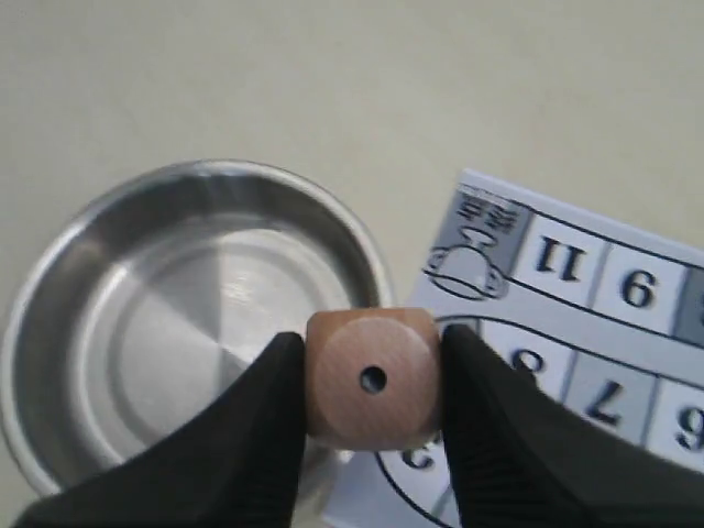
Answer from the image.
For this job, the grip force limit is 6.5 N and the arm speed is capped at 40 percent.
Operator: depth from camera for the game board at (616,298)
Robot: 30.9 cm, roughly.
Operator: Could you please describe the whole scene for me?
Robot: Two dark gripper fingers hold a light brown cube with a single dark dot on the face in view. Below it, a round metal bowl sits on the left and a white and grey sheet printed with numbers lies on the right. Both rest on a plain, pale surface.
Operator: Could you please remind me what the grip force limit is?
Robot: It is 6.5 N.
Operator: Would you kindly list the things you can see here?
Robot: I can see a metal bowl, a numbered board, a brown die and two dark gripper fingers.
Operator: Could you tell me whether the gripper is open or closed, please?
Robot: Closed on an object.
